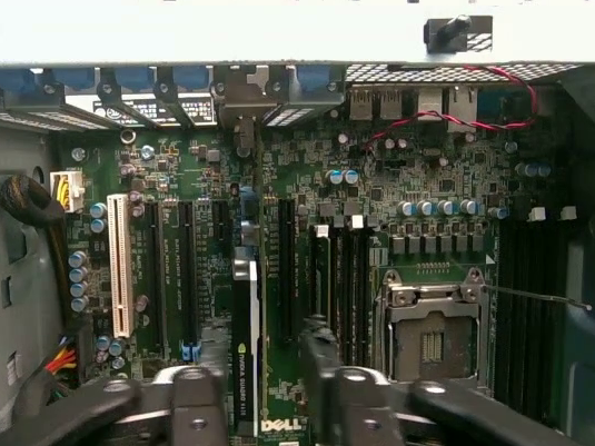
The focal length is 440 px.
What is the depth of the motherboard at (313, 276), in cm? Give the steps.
Physical size ≈ 27.5 cm
Edges: (77, 313), (501, 248)
Apparent size = √((501 - 77)² + (313 - 248)²) = 429 px
Distance = focal length · physical size / apparent size = 440 · 27.5 / 429 = 28.2 cm
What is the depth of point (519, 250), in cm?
28.2
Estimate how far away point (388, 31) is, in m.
0.120
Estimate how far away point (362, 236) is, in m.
0.271
